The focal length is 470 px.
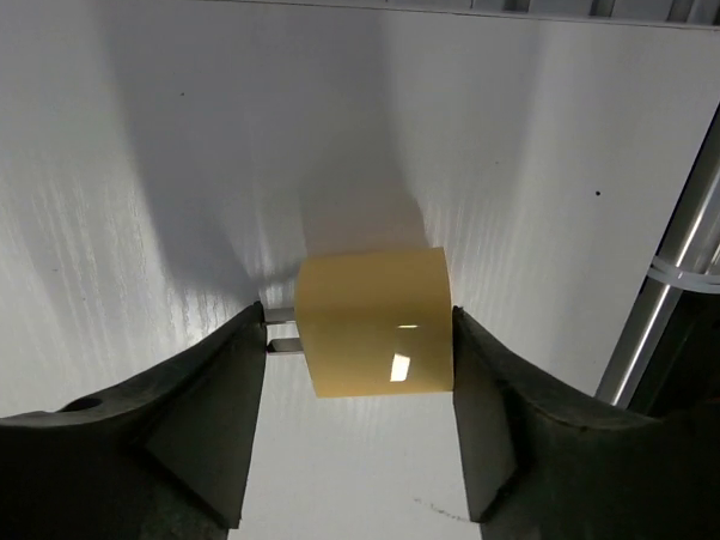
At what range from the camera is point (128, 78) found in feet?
0.361

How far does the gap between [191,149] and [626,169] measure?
13.8 centimetres

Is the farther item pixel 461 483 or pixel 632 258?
pixel 461 483

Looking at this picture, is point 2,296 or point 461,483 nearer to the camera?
point 2,296

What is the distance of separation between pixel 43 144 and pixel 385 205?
89 mm

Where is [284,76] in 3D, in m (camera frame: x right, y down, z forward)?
(-0.019, -0.049, 0.117)

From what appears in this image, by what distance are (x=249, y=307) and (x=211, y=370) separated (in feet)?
0.161

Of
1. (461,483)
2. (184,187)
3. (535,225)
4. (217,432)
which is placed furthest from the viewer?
(461,483)

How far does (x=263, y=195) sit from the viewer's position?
0.133 metres

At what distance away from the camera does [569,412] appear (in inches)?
2.76

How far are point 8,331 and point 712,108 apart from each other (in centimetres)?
23.0

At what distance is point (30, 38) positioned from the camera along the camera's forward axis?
0.102m

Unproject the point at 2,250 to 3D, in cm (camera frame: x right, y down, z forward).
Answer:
(-9.3, -0.5, 12.5)

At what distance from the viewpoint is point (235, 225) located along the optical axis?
0.444ft

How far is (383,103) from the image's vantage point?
0.126 m

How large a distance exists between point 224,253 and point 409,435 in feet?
0.386

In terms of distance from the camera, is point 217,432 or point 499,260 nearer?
point 217,432

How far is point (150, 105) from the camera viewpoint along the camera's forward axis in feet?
0.374

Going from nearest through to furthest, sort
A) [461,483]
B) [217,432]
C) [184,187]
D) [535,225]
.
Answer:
[217,432], [184,187], [535,225], [461,483]

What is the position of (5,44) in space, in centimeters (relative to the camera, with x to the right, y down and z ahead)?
(-7.6, -4.8, 10.2)

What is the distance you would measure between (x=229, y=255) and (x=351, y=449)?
0.348ft

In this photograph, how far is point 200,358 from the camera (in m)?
0.103

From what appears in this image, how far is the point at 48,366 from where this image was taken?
146mm
